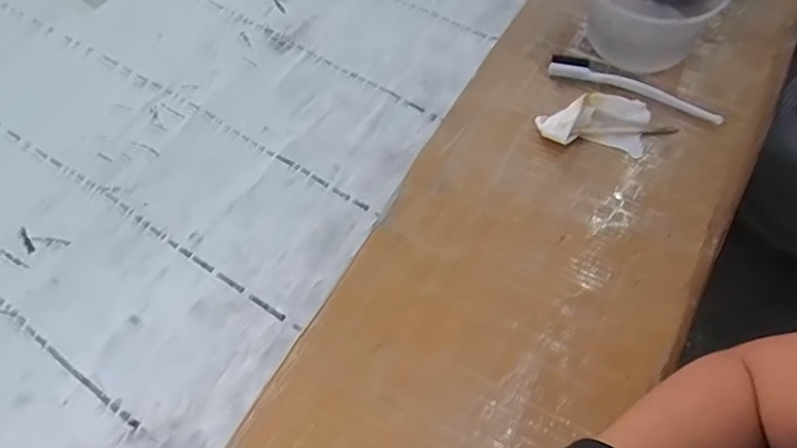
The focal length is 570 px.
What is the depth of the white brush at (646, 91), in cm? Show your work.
Opposite edges: (548, 64), (722, 116)
Real size parallel to the image plane ≈ 17.6 cm
Size in pixels = sqrt((722 - 548)^2 + (116 - 64)^2) = 182 px
Distance = focal length * real size / size in pixels = 570 * 17.6 / 182 = 55.1 cm
